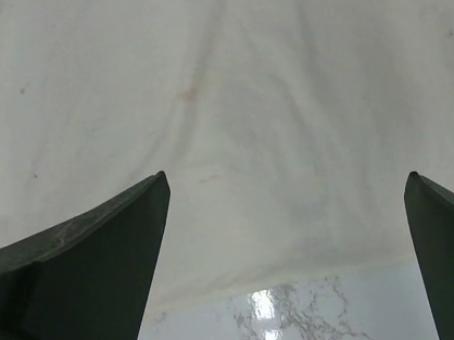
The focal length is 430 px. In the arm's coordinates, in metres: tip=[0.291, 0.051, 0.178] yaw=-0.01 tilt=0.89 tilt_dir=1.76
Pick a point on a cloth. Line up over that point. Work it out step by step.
Cloth: pixel (284, 37)
Where the gripper would land: (340, 154)
Error right in the picture ≈ -0.042 m
Error up in the picture ≈ 0.089 m
Picture right, in the arm's axes = (cos(yaw), sin(yaw)) = (cos(-0.01), sin(-0.01)) = (1.000, -0.010)
Picture up, in the arm's axes = (-sin(yaw), cos(yaw)) = (0.010, 1.000)
Move = error right × picture right + error up × picture up = -0.042 × (1.000, -0.010) + 0.089 × (0.010, 1.000) = (-0.041, 0.089) m
New position = tip + move = (0.291, 0.051) + (-0.041, 0.089) = (0.250, 0.140) m
Length of the move = √((-0.041)² + 0.089²) = 0.098 m
Lined up before moving (within 0.02 m)? 0.098 ≥ 0.02, so no
